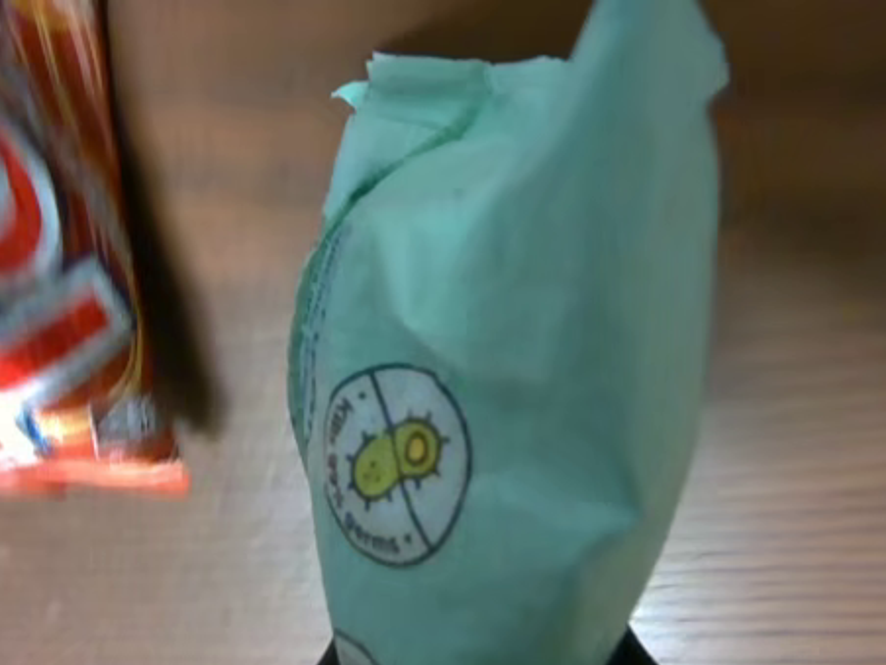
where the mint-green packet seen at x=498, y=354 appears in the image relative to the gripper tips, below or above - above
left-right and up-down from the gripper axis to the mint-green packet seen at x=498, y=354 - 0.004 m right, 0.047 m up
